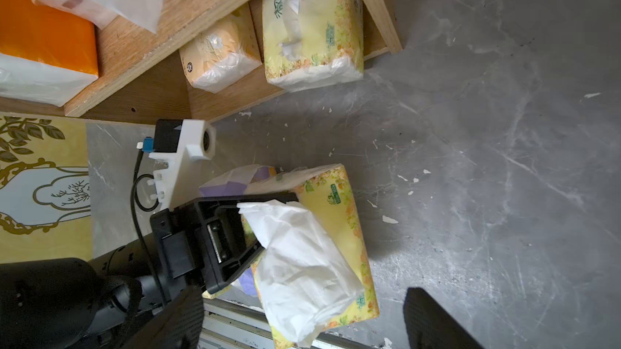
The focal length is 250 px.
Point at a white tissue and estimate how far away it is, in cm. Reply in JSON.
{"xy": [309, 285], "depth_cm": 15.4}
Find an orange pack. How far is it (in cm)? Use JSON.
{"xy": [16, 49], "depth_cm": 16.9}
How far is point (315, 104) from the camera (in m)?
0.310
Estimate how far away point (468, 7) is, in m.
0.231
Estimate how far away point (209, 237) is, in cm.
18.6
